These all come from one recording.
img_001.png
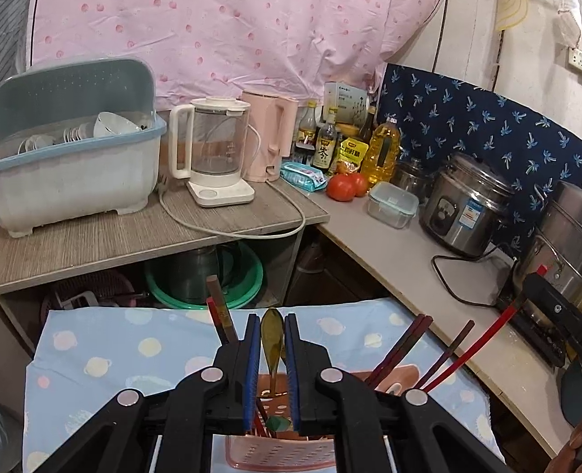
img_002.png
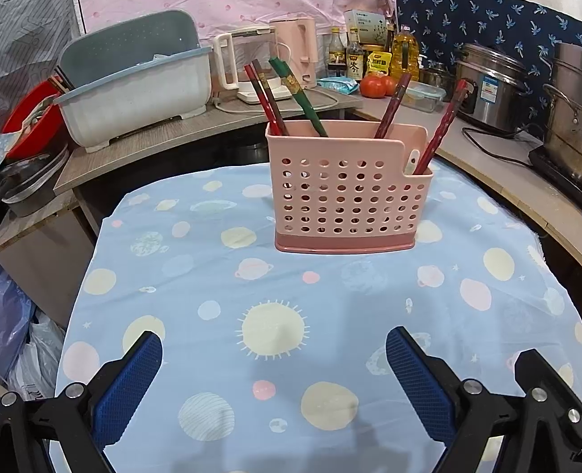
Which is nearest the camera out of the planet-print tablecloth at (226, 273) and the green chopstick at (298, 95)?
The green chopstick
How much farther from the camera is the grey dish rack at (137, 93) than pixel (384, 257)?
17.3 centimetres
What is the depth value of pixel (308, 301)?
28.2 centimetres
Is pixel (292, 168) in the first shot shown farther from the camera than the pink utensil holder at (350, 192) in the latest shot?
Yes
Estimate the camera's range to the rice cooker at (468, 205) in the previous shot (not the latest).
63.3 centimetres
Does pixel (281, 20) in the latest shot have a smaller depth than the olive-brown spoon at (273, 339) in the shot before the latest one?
No
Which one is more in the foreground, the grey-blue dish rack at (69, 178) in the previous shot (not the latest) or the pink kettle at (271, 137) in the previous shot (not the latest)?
The grey-blue dish rack
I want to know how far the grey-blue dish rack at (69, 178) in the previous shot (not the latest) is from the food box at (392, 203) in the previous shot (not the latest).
76.1 centimetres
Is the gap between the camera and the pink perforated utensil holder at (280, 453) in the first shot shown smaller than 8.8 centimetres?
No
